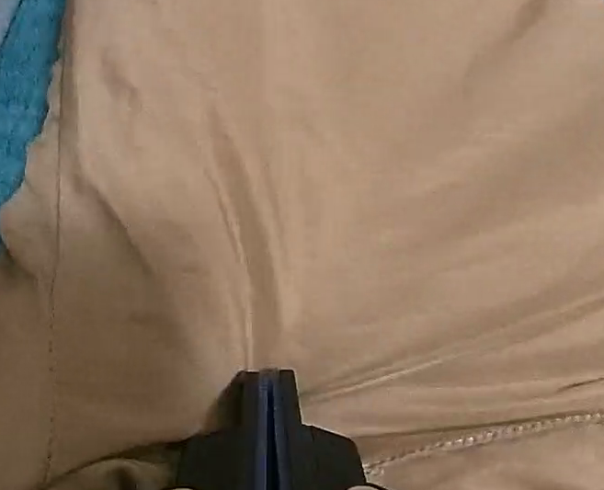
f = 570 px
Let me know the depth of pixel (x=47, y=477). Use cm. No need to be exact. 10 cm
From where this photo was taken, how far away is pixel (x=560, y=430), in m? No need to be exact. 0.12 m
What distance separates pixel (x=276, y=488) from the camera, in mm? 83 mm
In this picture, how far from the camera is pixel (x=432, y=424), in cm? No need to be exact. 12 cm
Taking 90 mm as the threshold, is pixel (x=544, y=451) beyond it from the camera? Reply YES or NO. YES
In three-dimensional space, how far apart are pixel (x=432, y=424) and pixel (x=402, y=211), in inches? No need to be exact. 2 in
